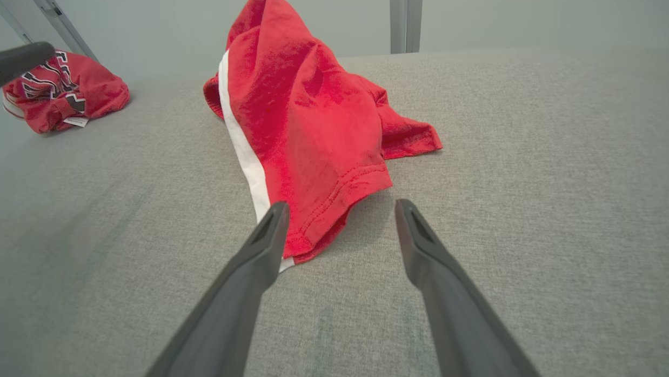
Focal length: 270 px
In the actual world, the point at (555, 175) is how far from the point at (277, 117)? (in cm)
21 cm.
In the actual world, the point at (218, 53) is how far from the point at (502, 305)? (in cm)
83 cm.
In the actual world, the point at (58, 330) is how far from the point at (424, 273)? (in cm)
25 cm.
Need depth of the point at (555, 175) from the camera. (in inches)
7 in.
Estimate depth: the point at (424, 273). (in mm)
81 mm.
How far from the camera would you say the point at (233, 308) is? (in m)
0.07 m.
